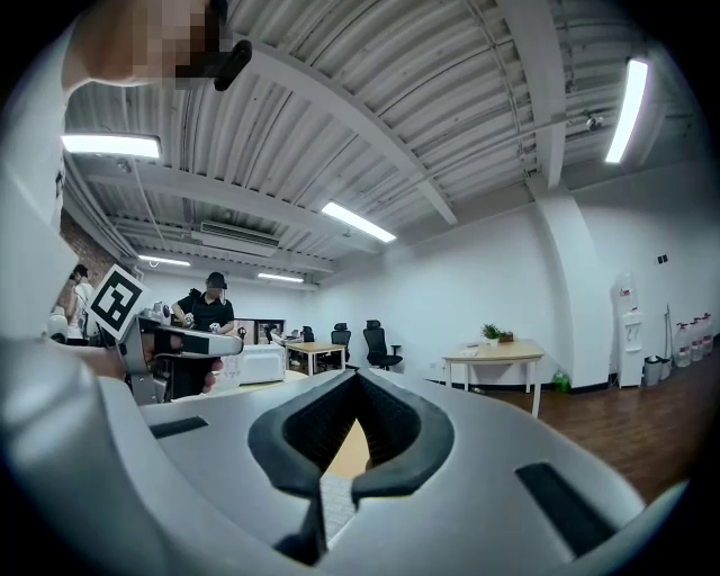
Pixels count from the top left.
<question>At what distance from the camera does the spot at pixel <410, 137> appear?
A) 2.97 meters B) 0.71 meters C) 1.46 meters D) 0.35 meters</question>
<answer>C) 1.46 meters</answer>
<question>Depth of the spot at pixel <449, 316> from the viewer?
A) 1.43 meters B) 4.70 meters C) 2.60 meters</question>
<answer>C) 2.60 meters</answer>
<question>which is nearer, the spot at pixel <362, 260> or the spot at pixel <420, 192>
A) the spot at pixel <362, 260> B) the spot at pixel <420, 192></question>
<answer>B) the spot at pixel <420, 192></answer>
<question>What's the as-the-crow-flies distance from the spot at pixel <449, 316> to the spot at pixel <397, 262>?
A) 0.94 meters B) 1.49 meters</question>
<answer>B) 1.49 meters</answer>
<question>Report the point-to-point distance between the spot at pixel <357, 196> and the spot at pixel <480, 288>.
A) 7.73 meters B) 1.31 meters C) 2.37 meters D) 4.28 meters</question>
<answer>C) 2.37 meters</answer>
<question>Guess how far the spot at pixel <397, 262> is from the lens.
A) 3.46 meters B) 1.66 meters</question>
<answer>A) 3.46 meters</answer>
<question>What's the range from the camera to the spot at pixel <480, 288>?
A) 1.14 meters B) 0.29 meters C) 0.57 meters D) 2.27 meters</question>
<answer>D) 2.27 meters</answer>
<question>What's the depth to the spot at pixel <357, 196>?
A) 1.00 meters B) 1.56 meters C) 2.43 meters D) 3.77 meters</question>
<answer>C) 2.43 meters</answer>
